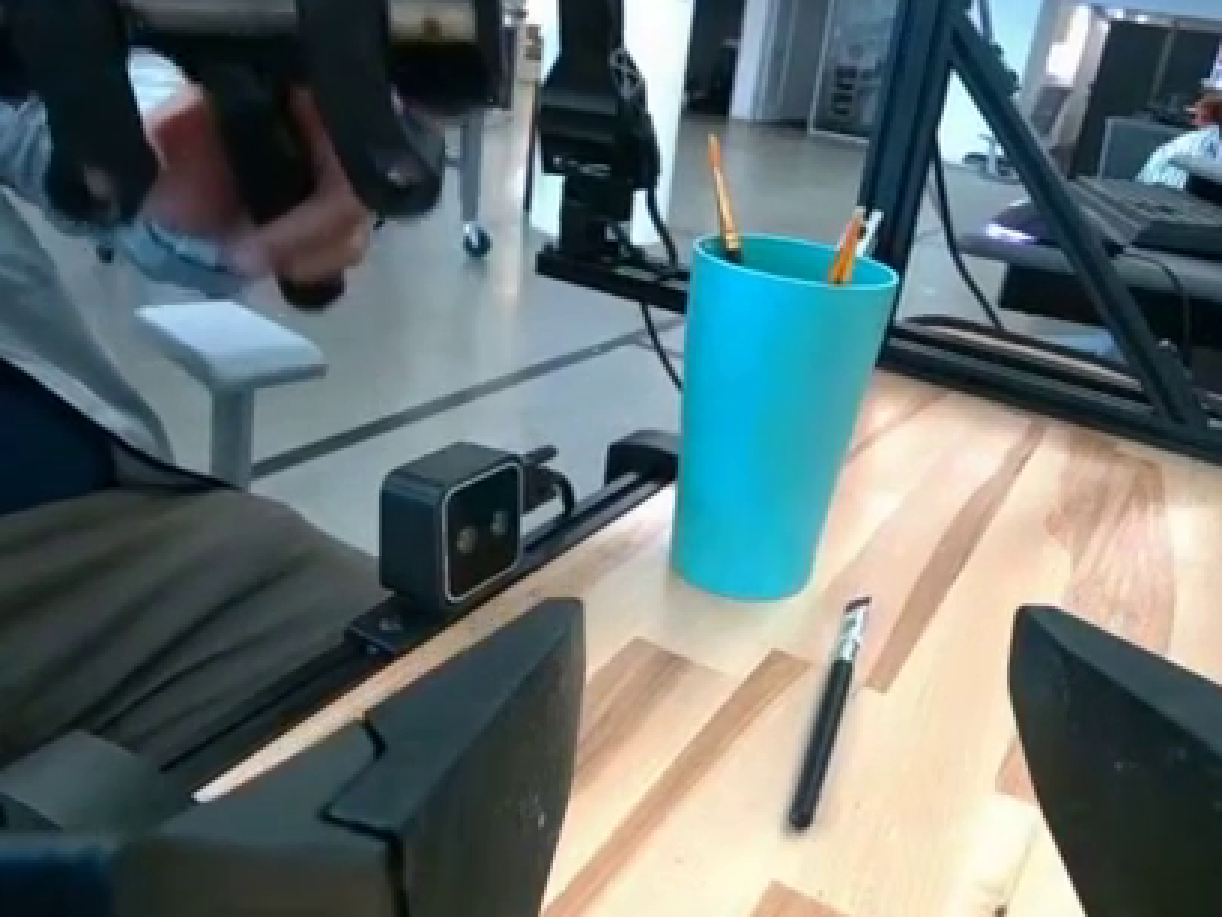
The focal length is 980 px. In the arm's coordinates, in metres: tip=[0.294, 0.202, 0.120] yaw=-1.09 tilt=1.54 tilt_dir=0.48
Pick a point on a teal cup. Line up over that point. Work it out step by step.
Teal cup: at (784, 327)
Where the gripper would land: below the picture
Gap right in the picture ≈ 0.017 m
Gap up in the picture ≈ 0.232 m
Picture right, in the arm's axes = (cos(yaw), sin(yaw)) = (cos(-1.09), sin(-1.09)) = (0.462, -0.887)
Picture up, in the arm's axes = (-sin(yaw), cos(yaw)) = (0.887, 0.462)
Move = gap right × picture right + gap up × picture up = 0.017 × (0.462, -0.887) + 0.232 × (0.887, 0.462) = (0.214, 0.092) m
New position = tip + move = (0.294, 0.202) + (0.214, 0.092) = (0.508, 0.294) m
Length of the move = √(0.214² + 0.092²) = 0.233 m
Lined up to begin with (within 0.02 m)? 0.233 ≥ 0.02, so no
